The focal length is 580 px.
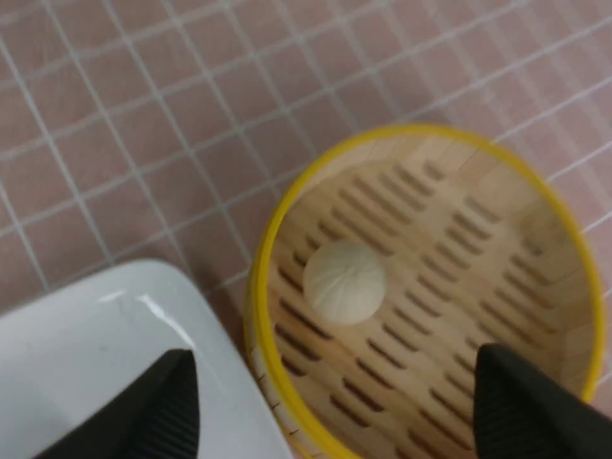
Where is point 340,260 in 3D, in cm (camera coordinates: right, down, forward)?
(2.1, 1.9, 34.8)

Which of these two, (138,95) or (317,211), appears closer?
(317,211)

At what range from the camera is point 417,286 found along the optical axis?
15.43 inches

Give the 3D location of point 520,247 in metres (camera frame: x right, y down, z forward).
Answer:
(0.154, 0.013, 0.414)

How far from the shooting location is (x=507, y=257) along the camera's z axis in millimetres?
411

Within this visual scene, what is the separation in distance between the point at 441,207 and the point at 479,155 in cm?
4.5

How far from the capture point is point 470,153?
400 mm

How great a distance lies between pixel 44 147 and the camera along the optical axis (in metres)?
0.41

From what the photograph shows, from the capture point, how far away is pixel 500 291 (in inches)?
15.85

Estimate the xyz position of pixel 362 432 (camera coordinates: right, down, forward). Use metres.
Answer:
(0.034, 0.124, 0.351)

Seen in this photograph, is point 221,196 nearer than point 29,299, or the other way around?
point 29,299

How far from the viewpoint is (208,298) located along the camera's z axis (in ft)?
1.27

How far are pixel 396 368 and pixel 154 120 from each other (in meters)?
0.25

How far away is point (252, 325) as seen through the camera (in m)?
0.34

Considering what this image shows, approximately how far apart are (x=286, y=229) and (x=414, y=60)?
0.21 metres

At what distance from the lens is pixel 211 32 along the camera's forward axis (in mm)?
466

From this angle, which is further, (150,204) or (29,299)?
(150,204)

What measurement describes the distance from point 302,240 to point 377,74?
0.18 meters

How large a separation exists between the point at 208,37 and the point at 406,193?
7.92 inches

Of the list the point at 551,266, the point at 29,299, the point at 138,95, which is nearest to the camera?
the point at 29,299

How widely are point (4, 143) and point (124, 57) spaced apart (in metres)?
0.11

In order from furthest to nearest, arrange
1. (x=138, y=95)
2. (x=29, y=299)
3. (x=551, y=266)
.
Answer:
(x=138, y=95) → (x=551, y=266) → (x=29, y=299)

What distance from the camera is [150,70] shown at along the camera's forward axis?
443 millimetres
